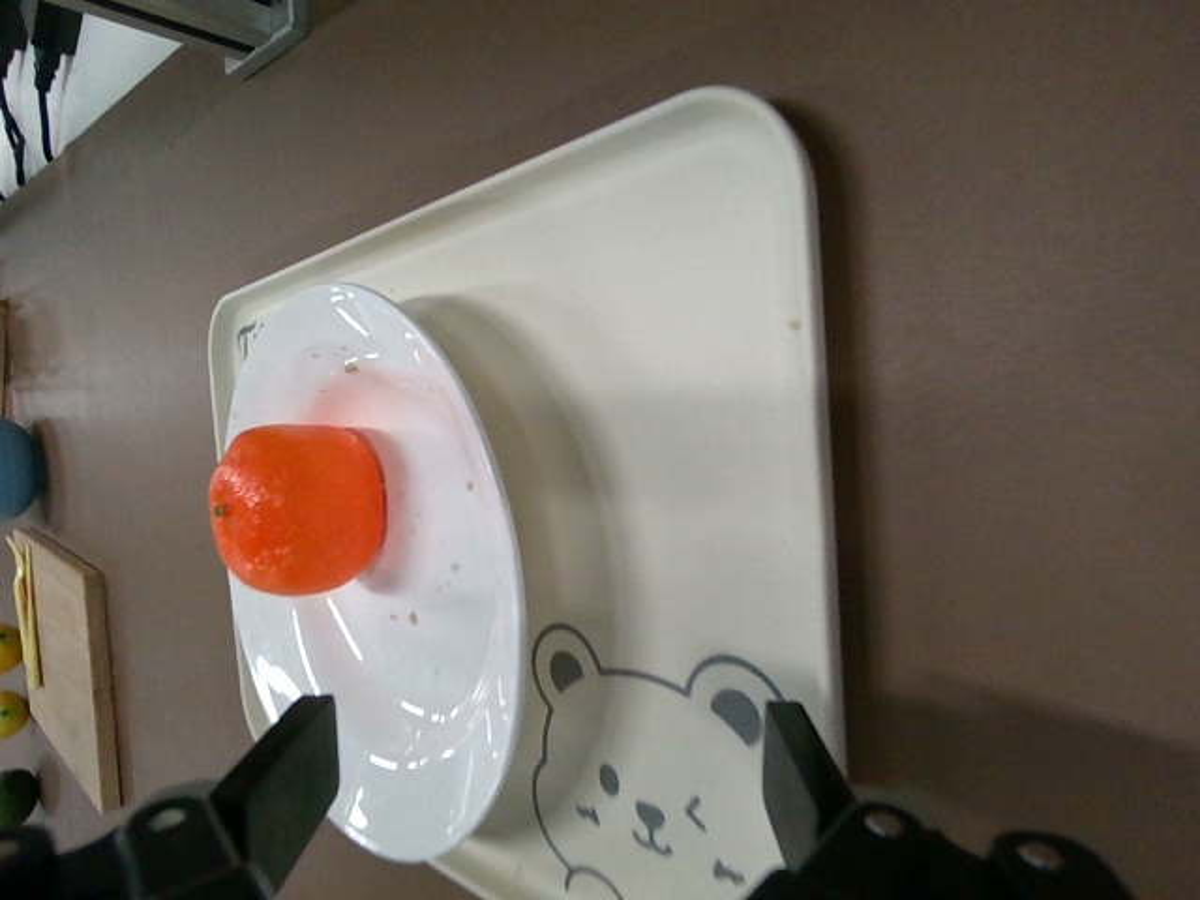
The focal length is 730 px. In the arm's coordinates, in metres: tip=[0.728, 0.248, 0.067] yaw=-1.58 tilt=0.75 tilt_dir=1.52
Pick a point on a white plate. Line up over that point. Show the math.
White plate: pixel (415, 645)
Where the gripper would land: (720, 640)
Offset right in the image ≈ -0.160 m
Offset up in the image ≈ -0.039 m
Image right, in the arm's axes = (cos(yaw), sin(yaw)) = (cos(-1.58), sin(-1.58)) = (-0.009, -1.000)
Image up, in the arm's axes = (-sin(yaw), cos(yaw)) = (1.000, -0.009)
Move = offset right * image right + offset up * image up = -0.160 * (-0.009, -1.000) + (-0.039) * (1.000, -0.009) = (-0.038, 0.160) m
New position = tip + move = (0.728, 0.248) + (-0.038, 0.160) = (0.690, 0.408) m
Distance to move = sqrt((-0.038)^2 + 0.160^2) = 0.164 m
Lined up already (within 0.02 m)? 0.164 >= 0.02, so no
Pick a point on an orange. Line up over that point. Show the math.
Orange: pixel (297, 510)
Where the gripper would land: (720, 640)
Offset right in the image ≈ -0.165 m
Offset up in the image ≈ 0.026 m
Image right, in the arm's axes = (cos(yaw), sin(yaw)) = (cos(-1.58), sin(-1.58)) = (-0.009, -1.000)
Image up, in the arm's axes = (-sin(yaw), cos(yaw)) = (1.000, -0.009)
Move = offset right * image right + offset up * image up = -0.165 * (-0.009, -1.000) + 0.026 * (1.000, -0.009) = (0.027, 0.165) m
New position = tip + move = (0.728, 0.248) + (0.027, 0.165) = (0.755, 0.413) m
Distance to move = sqrt(0.027^2 + 0.165^2) = 0.167 m
Lined up already (within 0.02 m)? 0.167 >= 0.02, so no
